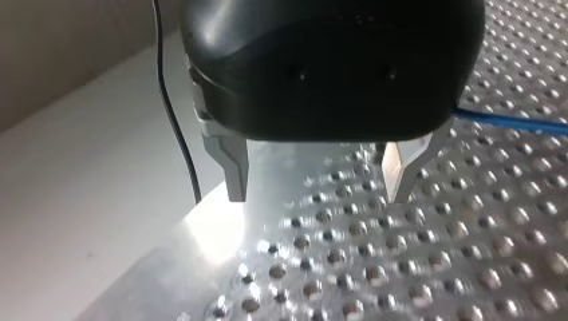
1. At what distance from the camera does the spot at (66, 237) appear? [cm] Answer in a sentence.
I'd say 128.3 cm.
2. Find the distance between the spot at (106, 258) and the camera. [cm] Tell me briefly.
Roughly 117.2 cm.
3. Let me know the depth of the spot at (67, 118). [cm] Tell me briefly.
195.8 cm or so.
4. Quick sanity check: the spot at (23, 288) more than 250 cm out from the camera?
no
